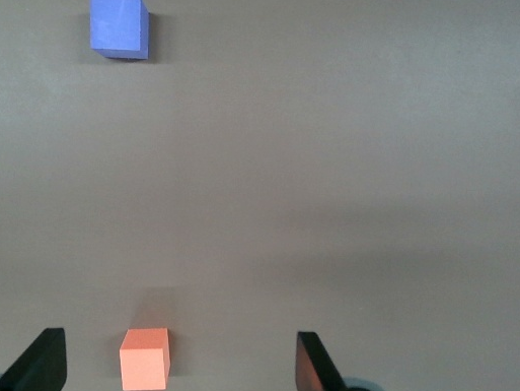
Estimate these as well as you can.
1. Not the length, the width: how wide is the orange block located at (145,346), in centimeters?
6.6 cm
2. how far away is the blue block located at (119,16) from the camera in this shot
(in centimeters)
46.0 cm
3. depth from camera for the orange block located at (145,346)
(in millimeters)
547 mm
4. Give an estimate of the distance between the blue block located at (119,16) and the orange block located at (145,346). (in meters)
0.431 m
